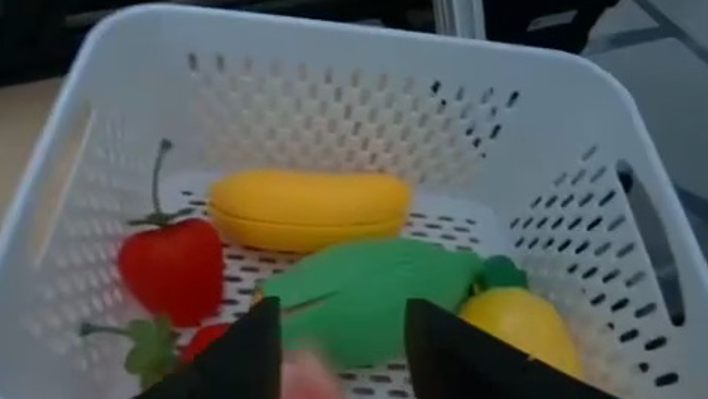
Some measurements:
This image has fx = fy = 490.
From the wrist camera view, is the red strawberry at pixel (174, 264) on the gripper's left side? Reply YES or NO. YES
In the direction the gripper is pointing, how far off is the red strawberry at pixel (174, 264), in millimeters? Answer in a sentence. The red strawberry at pixel (174, 264) is 86 millimetres ahead.
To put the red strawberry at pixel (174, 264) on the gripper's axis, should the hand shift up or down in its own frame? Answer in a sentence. In the end effector's frame, the vertical direction toward the red strawberry at pixel (174, 264) is down.
